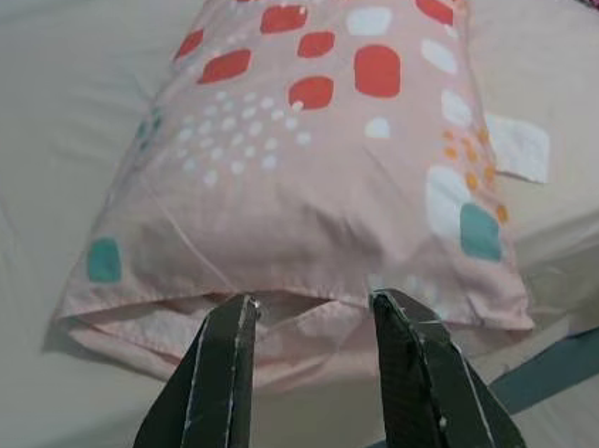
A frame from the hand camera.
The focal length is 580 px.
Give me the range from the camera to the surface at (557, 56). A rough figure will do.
89 centimetres
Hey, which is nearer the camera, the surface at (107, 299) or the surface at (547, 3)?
the surface at (107, 299)
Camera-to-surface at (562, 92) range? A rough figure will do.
82 centimetres
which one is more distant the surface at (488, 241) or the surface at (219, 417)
the surface at (488, 241)
